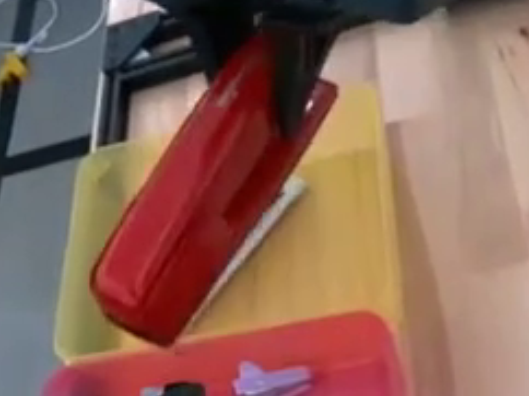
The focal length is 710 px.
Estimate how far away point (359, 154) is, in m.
0.583
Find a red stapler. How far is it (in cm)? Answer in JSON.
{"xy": [202, 202], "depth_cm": 32.8}
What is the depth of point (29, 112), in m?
2.100
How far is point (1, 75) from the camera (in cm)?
219.9
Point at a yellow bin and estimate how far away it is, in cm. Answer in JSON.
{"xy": [318, 272], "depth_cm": 54.7}
